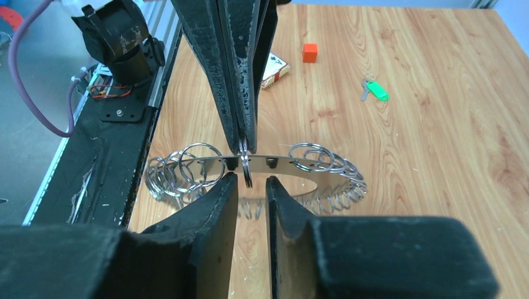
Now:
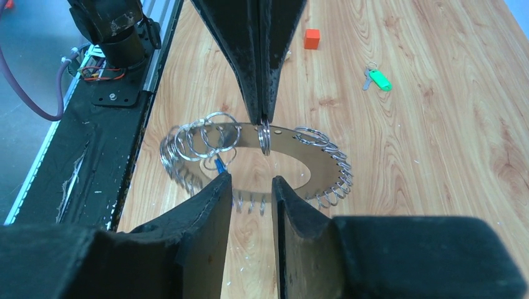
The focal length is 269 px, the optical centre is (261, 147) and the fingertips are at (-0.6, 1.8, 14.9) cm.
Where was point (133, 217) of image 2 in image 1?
[139, 229]
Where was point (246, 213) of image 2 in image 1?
[250, 221]
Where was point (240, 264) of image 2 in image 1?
[244, 273]
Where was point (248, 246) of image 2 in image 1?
[251, 256]
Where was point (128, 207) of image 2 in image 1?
[135, 219]
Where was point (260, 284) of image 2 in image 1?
[263, 293]
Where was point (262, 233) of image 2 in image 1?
[265, 243]
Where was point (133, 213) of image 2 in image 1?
[139, 224]
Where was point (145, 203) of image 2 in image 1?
[151, 215]
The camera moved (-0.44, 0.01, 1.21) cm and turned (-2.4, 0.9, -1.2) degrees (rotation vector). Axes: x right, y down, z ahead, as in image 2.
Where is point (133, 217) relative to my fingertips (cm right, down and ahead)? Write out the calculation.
Match in image 1: (139, 229)
Lens distortion: small
Corrected for the turn = (139, 229) rotated by (2.4, -0.9, 1.2) degrees = (134, 215)
Parallax in y = 215 - 217 = -2 px, too small to triangulate
Depth by eye ≈ 34.4 cm
Right of the camera = (x - centre x) · depth / focal length = (133 - 261) · 34.4 / 269 = -16.4 cm
Down from the camera = (y - centre y) · depth / focal length = (217 - 147) · 34.4 / 269 = 9.0 cm
From the fingertips = (right, down, depth) - fingertips = (-16.4, 9.0, 34.4) - (-0.6, 1.8, 14.9) = (-15.8, 7.2, 19.5) cm
Between the fingers? no
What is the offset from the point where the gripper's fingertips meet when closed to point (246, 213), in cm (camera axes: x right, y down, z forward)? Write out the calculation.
Match in image 1: (250, 221)
Lens distortion: small
Corrected for the turn = (250, 221) rotated by (2.4, -0.9, 1.2) degrees = (244, 209)
Parallax in y = 209 - 213 = -4 px, too small to triangulate
Depth by eye ≈ 35.1 cm
Right of the camera = (x - centre x) · depth / focal length = (246 - 261) · 35.1 / 269 = -2.0 cm
Down from the camera = (y - centre y) · depth / focal length = (213 - 147) · 35.1 / 269 = 8.6 cm
From the fingertips = (right, down, depth) - fingertips = (-2.0, 8.6, 35.1) - (-0.6, 1.8, 14.9) = (-1.4, 6.8, 20.2) cm
Between the fingers? no
